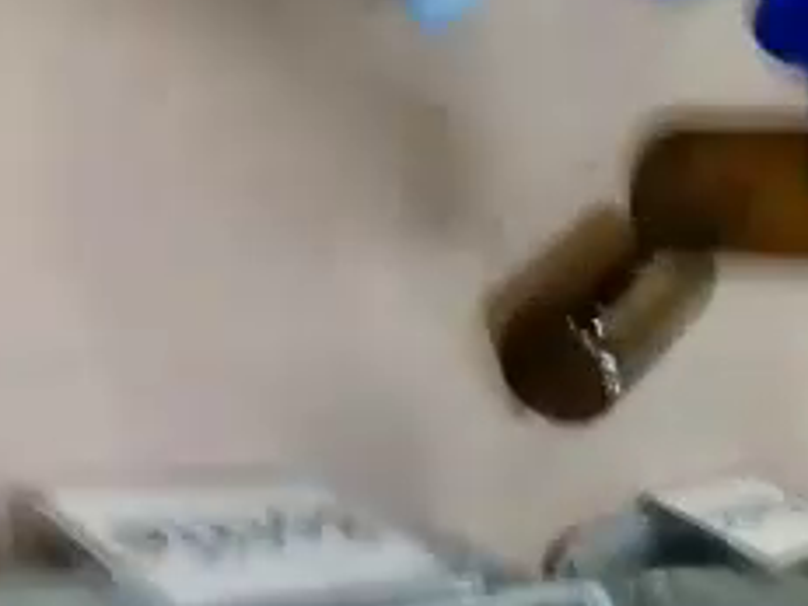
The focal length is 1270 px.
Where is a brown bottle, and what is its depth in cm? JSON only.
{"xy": [596, 310], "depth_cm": 50.7}
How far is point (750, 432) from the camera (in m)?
0.708
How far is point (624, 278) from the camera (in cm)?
52.1
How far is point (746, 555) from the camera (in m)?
0.581
